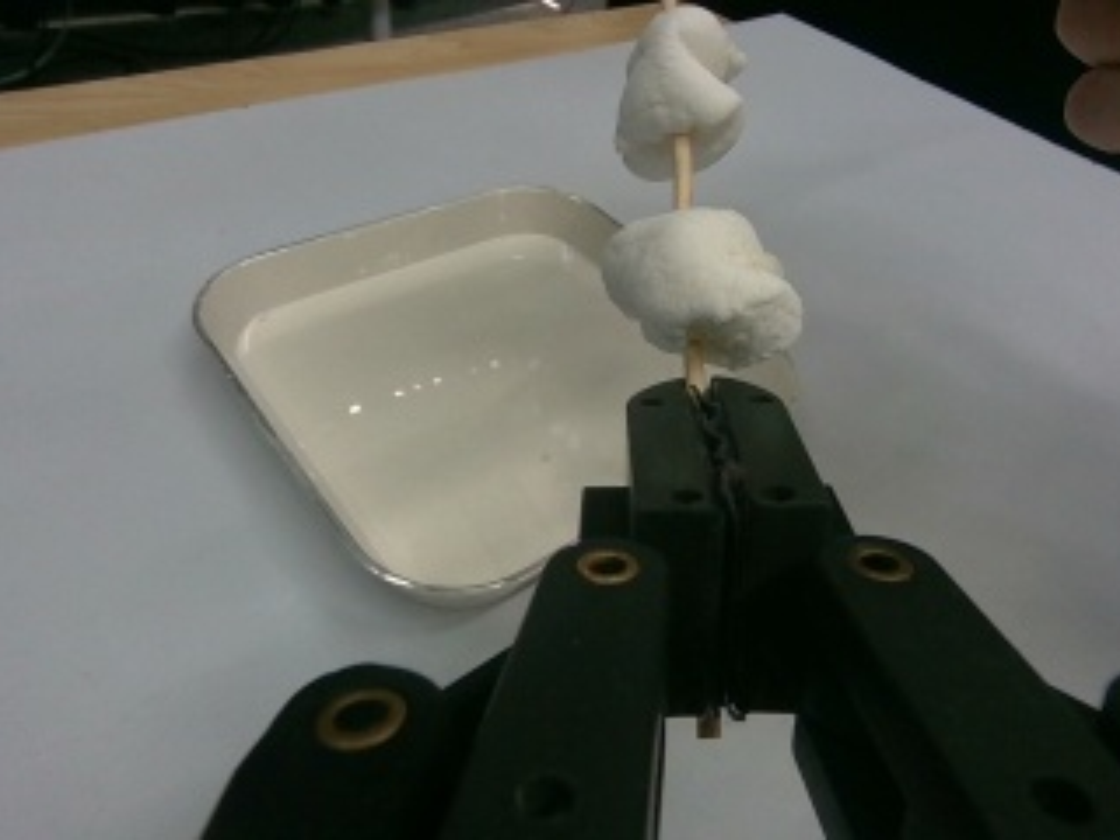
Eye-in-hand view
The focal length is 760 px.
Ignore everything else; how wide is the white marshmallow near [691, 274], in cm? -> 2.4 centimetres
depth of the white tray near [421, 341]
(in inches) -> Its depth is about 10.1 inches.
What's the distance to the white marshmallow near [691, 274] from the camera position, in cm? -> Its depth is about 11.8 centimetres.
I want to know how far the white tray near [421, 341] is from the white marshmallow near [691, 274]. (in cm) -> approx 16.0 centimetres
